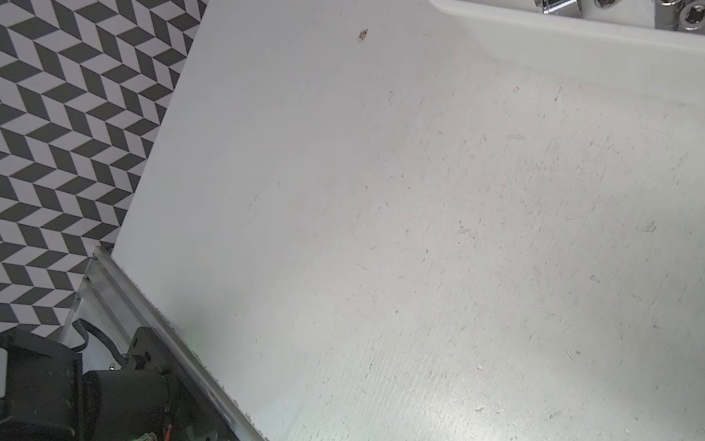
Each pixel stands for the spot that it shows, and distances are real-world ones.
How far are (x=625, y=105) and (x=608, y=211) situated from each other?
56 mm

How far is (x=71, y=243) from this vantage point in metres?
0.60

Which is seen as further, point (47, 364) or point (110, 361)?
point (110, 361)

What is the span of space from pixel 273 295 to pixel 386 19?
23.3 cm

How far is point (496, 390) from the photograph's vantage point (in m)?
0.20

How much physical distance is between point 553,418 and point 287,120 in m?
0.32

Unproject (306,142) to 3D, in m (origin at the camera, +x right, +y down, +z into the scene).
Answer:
(-0.036, -0.062, 0.360)

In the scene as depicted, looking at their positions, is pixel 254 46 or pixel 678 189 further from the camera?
pixel 254 46

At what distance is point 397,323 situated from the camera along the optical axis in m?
0.25

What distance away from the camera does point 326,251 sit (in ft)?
1.02

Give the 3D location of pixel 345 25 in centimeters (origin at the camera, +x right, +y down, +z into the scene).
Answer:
(-0.2, -15.9, 36.3)

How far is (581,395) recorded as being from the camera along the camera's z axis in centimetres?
16.7

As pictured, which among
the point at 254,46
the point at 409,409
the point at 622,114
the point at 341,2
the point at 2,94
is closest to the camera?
the point at 622,114

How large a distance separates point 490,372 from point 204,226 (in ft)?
1.09

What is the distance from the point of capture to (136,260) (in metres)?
0.52

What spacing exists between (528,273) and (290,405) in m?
0.20

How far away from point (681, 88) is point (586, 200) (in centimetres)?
6.3

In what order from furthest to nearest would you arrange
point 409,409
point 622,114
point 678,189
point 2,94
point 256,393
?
1. point 2,94
2. point 256,393
3. point 409,409
4. point 622,114
5. point 678,189

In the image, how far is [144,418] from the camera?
359mm

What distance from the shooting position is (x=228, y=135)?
452 mm

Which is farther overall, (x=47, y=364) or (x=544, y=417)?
(x=47, y=364)

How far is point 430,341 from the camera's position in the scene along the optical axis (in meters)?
0.23

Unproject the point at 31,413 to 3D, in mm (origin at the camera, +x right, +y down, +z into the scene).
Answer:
(-216, 127, 307)
